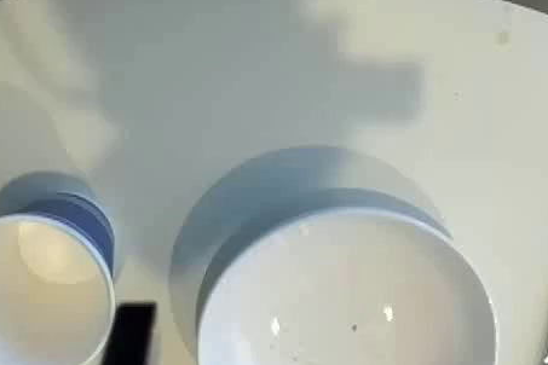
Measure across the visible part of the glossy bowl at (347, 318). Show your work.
Real size ≈ 18.0 cm
Edges: (198, 343), (495, 343)
Size in pixels = 495 - 198 = 297 px
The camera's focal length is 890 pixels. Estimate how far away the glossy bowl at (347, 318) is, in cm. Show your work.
Depth = focal length · real size / size in pixels = 890 · 18.0 / 297 = 53.9 cm
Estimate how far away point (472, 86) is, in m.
0.54
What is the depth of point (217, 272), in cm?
54.0
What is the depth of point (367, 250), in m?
0.55
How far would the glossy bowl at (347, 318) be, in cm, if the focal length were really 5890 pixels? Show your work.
Depth = focal length · real size / size in pixels = 5890 · 18.0 / 297 = 357.0 cm
